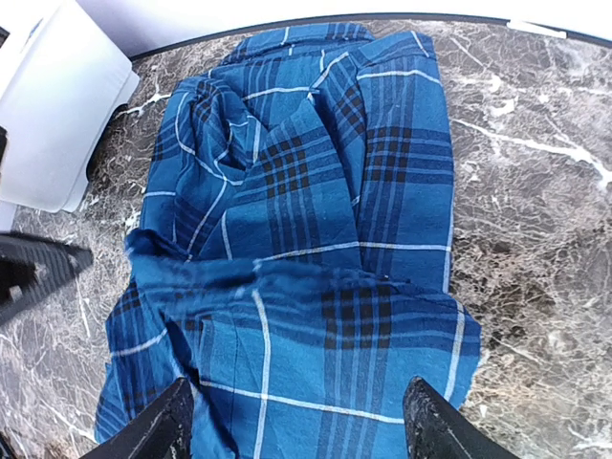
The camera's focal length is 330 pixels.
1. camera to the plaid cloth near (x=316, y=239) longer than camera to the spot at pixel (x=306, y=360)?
yep
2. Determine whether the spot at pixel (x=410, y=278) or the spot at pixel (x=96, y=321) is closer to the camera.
spot at pixel (x=410, y=278)
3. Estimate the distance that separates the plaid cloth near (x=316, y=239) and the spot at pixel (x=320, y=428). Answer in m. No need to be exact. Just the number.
0.12
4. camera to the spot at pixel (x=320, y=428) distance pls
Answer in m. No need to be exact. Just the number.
0.17
